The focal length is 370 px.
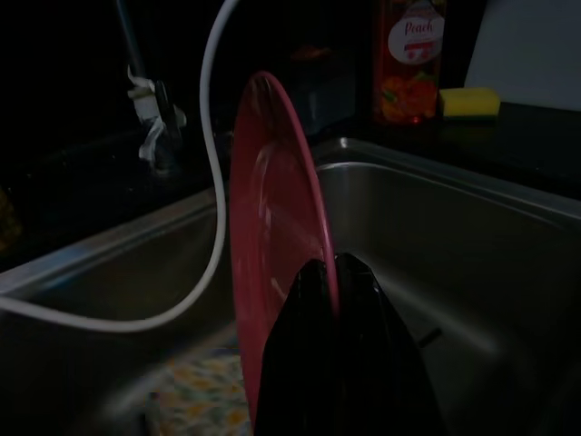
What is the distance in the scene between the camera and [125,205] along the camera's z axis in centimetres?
41.1

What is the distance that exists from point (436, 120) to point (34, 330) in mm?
562

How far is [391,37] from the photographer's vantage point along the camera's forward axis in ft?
1.59

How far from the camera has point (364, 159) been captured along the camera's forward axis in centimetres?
52.7

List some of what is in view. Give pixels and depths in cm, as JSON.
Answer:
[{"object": "red plate", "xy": [272, 227], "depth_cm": 19.0}]

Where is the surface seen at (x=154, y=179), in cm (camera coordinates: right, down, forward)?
(-16.7, -4.5, 44.6)

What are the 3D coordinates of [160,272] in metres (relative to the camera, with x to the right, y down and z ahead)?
(-0.152, 0.064, 0.422)

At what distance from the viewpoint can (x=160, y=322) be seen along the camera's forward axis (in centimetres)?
40.7

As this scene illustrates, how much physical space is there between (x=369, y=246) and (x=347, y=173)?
12.1 cm

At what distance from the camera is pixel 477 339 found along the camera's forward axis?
1.504 ft

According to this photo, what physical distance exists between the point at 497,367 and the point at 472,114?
1.118 feet

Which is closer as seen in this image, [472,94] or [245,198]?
[245,198]

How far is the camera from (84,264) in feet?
1.21

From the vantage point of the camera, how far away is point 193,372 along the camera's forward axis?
1.542 ft

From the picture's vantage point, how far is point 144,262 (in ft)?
1.33

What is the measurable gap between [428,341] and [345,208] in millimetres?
210

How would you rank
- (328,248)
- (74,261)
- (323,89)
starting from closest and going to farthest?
(328,248)
(74,261)
(323,89)
